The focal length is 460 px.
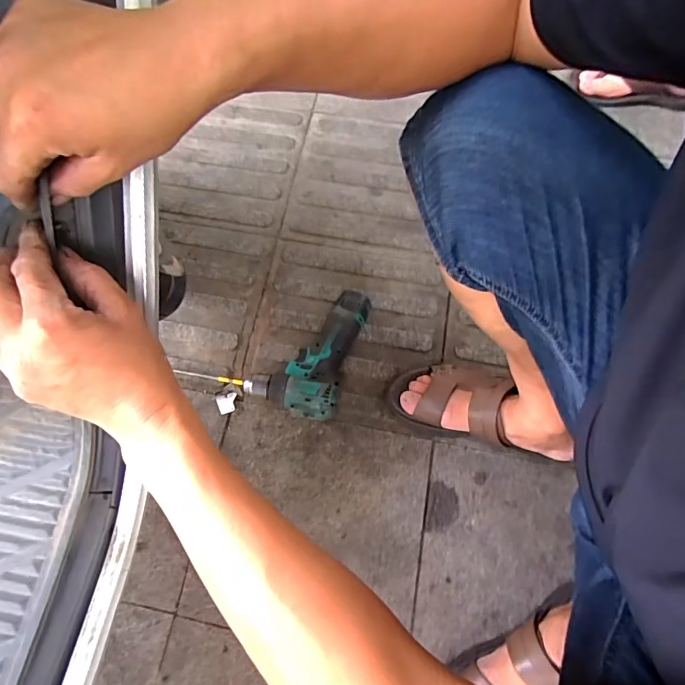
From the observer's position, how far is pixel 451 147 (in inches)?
13.46

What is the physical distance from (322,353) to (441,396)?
178 millimetres

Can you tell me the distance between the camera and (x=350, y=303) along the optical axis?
705 mm

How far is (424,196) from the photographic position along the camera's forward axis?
38.8 centimetres

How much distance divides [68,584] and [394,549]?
417 mm

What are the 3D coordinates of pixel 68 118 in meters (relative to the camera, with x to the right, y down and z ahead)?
(-0.133, -0.107, 0.218)

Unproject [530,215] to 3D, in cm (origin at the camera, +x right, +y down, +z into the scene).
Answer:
(13.0, -8.7, 35.0)

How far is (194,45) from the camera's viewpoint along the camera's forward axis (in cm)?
23.0

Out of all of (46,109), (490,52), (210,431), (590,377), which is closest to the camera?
(46,109)

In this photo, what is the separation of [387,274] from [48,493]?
589 mm

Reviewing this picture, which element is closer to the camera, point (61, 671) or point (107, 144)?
point (107, 144)

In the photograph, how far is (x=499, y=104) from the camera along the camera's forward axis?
32.9 cm

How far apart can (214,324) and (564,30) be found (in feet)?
1.85

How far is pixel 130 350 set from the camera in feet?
0.87

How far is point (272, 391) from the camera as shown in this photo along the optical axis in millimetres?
651

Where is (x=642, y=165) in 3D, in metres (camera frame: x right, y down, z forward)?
(0.208, -0.122, 0.360)

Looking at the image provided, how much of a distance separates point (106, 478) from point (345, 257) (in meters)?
0.55

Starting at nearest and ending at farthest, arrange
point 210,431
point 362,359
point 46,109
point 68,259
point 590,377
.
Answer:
point 46,109
point 68,259
point 590,377
point 210,431
point 362,359

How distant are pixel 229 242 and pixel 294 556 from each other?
631 millimetres

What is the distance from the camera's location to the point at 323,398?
63.3 cm

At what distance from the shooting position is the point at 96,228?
299 millimetres

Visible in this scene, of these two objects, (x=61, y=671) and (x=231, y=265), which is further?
(x=231, y=265)

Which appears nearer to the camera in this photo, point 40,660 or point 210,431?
point 40,660
